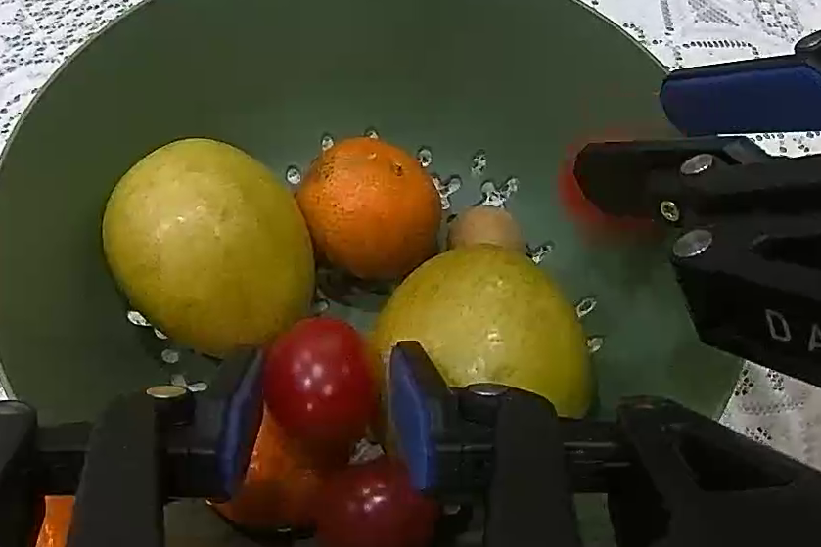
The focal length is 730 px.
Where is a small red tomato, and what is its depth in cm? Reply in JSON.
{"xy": [320, 391], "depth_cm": 15.4}
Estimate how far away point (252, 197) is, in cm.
20.3
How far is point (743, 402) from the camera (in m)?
0.211
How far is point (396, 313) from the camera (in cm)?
18.5
